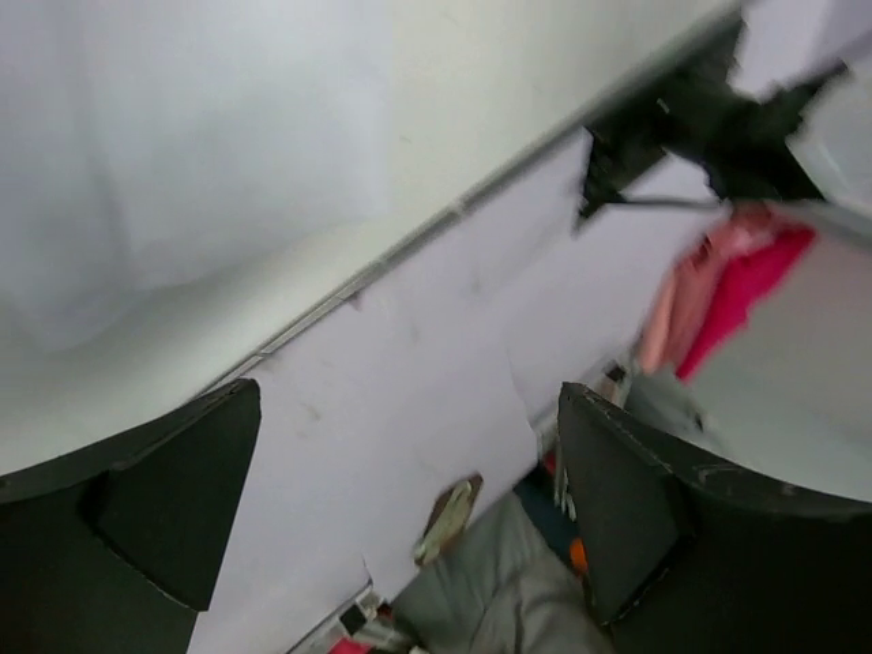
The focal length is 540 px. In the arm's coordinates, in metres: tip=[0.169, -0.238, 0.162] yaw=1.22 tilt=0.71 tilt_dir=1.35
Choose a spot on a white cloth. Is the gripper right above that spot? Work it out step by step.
White cloth: pixel (185, 136)
Going straight down, the gripper lands at: (186, 179)
Offset right in the picture ~ 0.006 m
Offset up in the picture ~ 0.018 m
Picture right, in the arm's axes = (cos(yaw), sin(yaw)) = (cos(1.22), sin(1.22)) = (0.344, 0.939)
Picture up, in the arm's axes = (-sin(yaw), cos(yaw)) = (-0.939, 0.344)
Move = offset right * picture right + offset up * picture up = 0.006 * (0.344, 0.939) + 0.018 * (-0.939, 0.344) = (-0.015, 0.012) m
Goal = tip + move = (0.169, -0.238) + (-0.015, 0.012) = (0.154, -0.226) m
Distance to move = sqrt((-0.015)**2 + 0.012**2) = 0.019 m
Lined up (within 0.02 m)? 0.019 < 0.02, so yes
